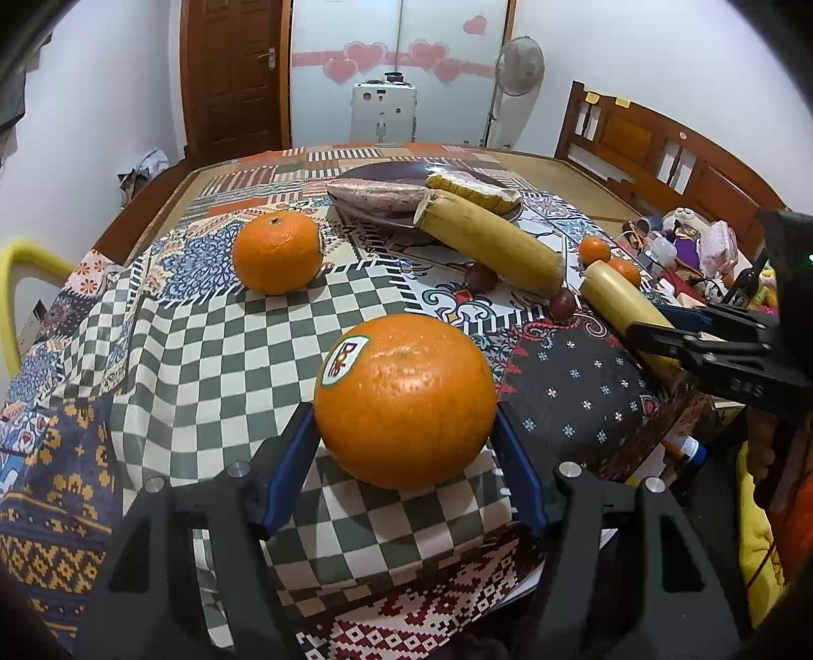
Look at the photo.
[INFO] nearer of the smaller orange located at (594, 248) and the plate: The smaller orange.
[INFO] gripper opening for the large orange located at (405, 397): 6.1 cm.
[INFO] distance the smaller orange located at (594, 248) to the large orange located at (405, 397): 25.4 cm.
